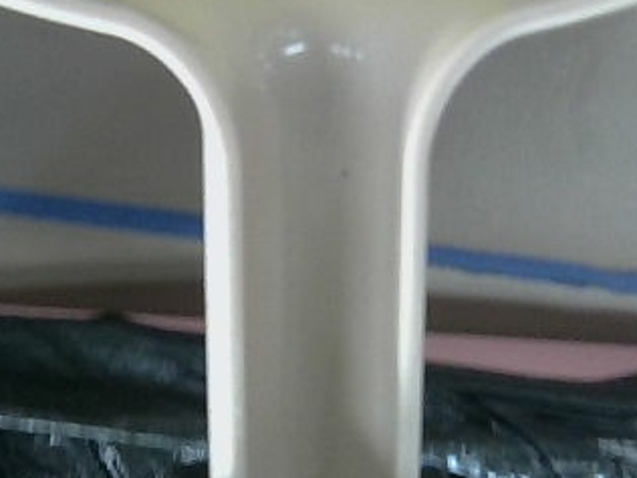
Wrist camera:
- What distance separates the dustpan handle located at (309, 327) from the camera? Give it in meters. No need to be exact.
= 0.14
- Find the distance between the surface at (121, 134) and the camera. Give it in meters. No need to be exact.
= 0.30
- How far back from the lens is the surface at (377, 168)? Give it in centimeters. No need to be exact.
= 13
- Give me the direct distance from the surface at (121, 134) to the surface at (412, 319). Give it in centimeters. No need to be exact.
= 19
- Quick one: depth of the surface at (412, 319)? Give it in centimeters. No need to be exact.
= 13
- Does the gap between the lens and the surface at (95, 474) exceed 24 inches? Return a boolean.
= false
